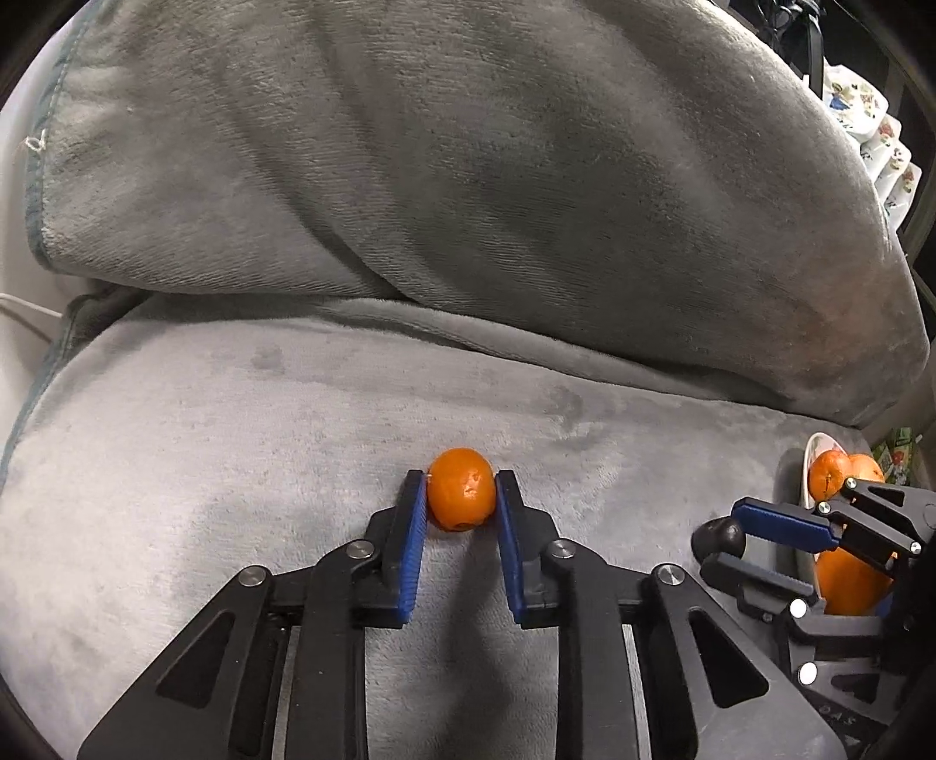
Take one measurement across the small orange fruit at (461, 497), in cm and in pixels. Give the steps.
Real size: about 2.8 cm
Edge pixels: (461, 448), (461, 530)
Size in the image = 530 - 448 = 82 px
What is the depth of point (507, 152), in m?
0.100
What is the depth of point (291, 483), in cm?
11.0
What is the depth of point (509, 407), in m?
0.153
